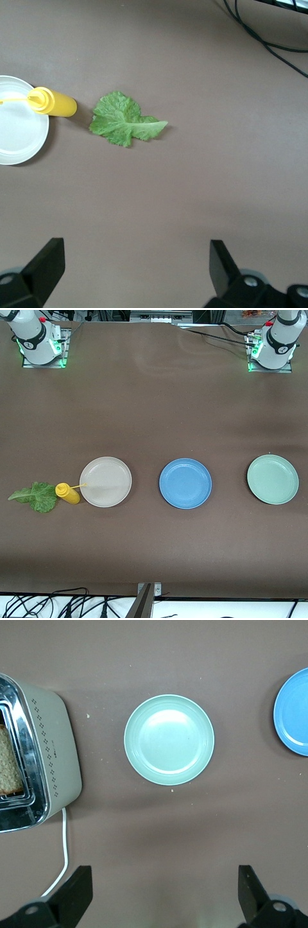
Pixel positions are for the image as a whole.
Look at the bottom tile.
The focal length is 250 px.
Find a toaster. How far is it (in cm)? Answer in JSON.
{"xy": [52, 748], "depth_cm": 43.6}
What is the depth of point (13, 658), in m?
0.53
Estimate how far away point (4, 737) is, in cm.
38.2
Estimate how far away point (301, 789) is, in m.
0.61
